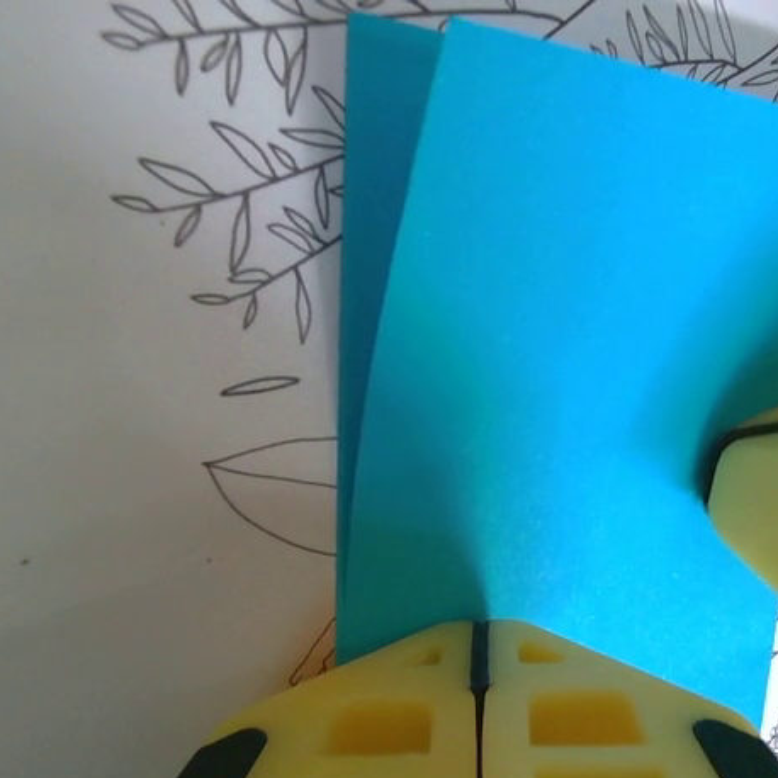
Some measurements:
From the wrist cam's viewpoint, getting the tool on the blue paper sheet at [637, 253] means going up.
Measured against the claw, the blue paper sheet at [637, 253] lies right.
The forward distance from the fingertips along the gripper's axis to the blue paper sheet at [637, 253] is 0.02 m.
